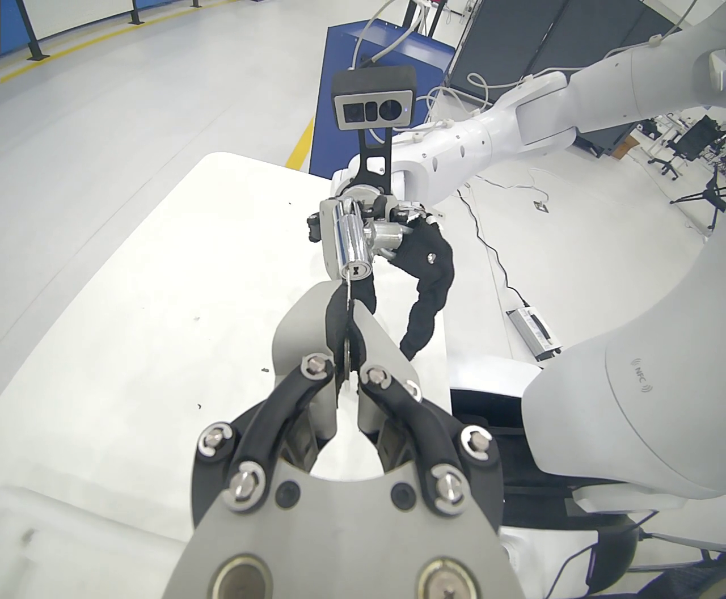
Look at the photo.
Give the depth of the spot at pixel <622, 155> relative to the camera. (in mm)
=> 3673 millimetres
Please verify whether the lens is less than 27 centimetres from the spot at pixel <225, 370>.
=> Nope
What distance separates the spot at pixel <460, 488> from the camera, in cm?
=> 6.0 centimetres
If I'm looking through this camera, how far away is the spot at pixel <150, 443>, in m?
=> 0.308 metres
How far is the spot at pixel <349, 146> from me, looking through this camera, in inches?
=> 42.0 inches
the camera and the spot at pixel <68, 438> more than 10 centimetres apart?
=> Yep
